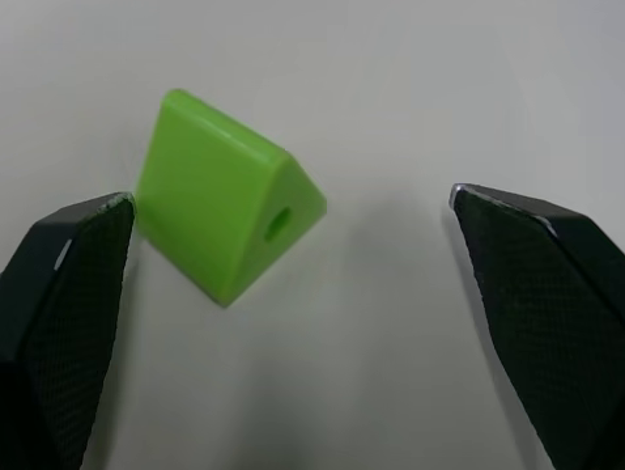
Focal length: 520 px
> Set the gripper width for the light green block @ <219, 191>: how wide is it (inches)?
My estimate is 1.5 in.
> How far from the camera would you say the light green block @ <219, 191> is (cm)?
Maybe 9.8 cm.
